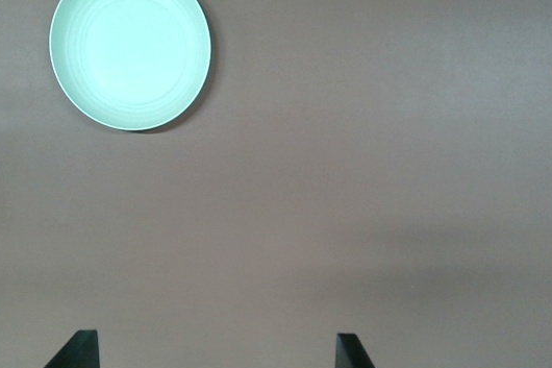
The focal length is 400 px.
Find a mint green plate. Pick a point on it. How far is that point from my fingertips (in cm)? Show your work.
Where the fingertips would meet: pixel (220, 340), depth ~ 16.4 cm
Mint green plate: pixel (130, 41), depth ~ 57.8 cm
Forward = object depth - fingertip depth = 57.8 - 16.4 = 41.4 cm
Right of the fingertips ~ -15.7 cm
Down from the fingertips ~ -27.9 cm
Total distance = sqrt(forward**2 + right**2 + down**2) = sqrt(41.4**2 + (-15.7)**2 + (-27.9)**2) = 52.3 cm
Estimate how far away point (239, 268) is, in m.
0.632
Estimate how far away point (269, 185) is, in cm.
61.1
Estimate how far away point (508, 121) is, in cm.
58.8
